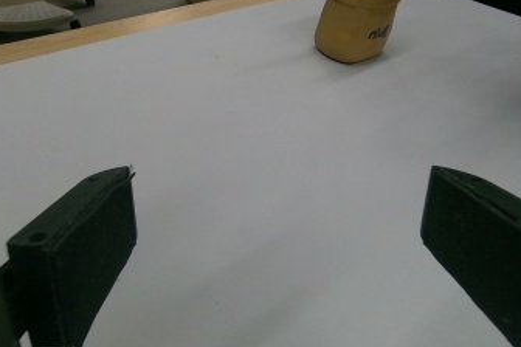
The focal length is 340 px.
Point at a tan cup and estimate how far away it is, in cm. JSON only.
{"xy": [354, 27], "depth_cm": 33.9}
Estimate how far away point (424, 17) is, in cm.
47.3
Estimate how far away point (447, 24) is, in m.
0.46
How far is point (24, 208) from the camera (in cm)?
21.7
